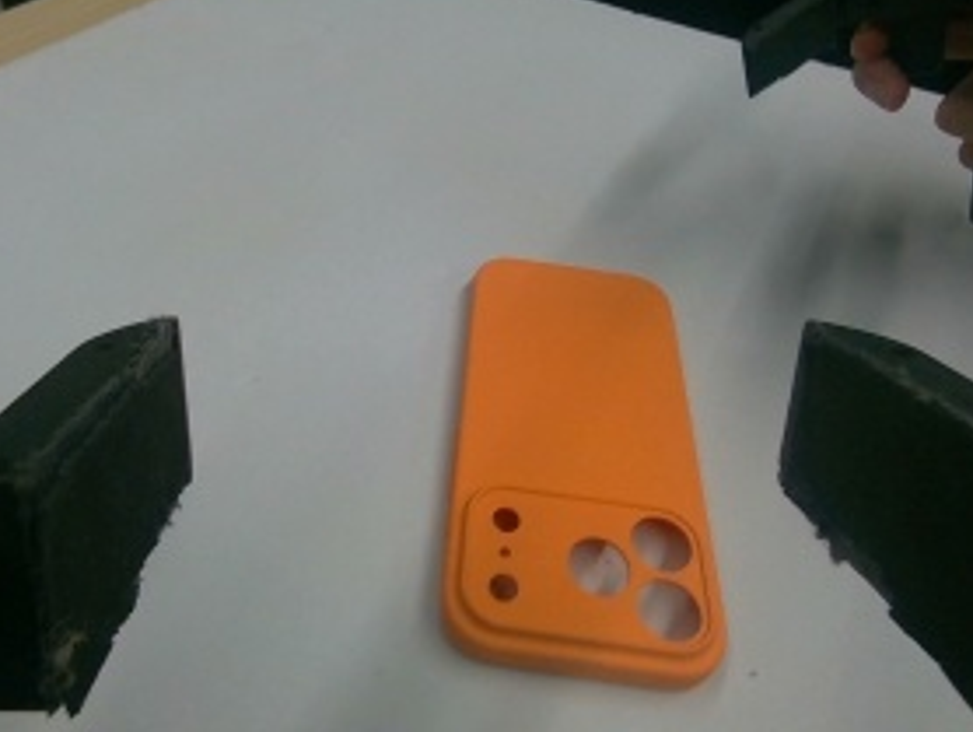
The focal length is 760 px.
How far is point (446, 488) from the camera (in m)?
0.235
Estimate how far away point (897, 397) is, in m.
0.077
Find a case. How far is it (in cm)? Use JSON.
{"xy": [579, 471], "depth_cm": 22.8}
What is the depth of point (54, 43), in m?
0.414
